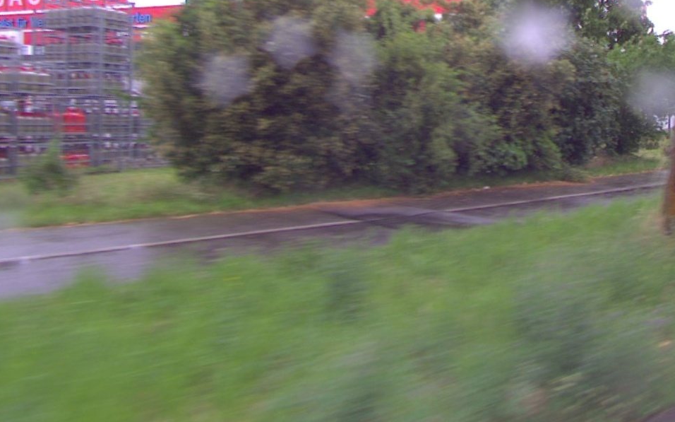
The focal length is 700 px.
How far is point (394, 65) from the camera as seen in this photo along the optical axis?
13.5m

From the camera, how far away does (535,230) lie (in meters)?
7.44

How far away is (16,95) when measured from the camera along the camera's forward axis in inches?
661

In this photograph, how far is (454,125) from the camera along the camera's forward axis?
1270cm

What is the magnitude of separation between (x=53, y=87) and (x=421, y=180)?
11.9 m

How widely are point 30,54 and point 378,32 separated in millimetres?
9880

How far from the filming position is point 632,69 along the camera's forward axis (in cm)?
2009

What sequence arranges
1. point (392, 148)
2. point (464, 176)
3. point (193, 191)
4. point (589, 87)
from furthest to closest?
1. point (589, 87)
2. point (464, 176)
3. point (392, 148)
4. point (193, 191)

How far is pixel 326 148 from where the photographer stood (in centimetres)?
1206

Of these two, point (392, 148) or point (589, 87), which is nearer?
point (392, 148)

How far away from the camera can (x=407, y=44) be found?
538 inches

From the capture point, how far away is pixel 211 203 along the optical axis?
10.8 metres

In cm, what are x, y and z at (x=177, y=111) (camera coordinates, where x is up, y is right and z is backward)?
(156, -256, -1160)

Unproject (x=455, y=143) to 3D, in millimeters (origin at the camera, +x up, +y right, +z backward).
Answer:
(1253, 2311, -13484)

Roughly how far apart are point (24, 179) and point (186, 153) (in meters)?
2.35

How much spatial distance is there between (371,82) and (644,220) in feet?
26.3

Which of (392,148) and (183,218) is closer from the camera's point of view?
(183,218)

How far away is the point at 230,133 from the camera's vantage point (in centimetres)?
1134

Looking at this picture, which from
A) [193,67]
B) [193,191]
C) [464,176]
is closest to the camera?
[193,191]

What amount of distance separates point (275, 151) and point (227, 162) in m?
0.77

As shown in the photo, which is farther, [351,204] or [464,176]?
[464,176]

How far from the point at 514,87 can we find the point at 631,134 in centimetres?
810

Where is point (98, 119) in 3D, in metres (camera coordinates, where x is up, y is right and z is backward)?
(2.32, -6.16, -18.91)
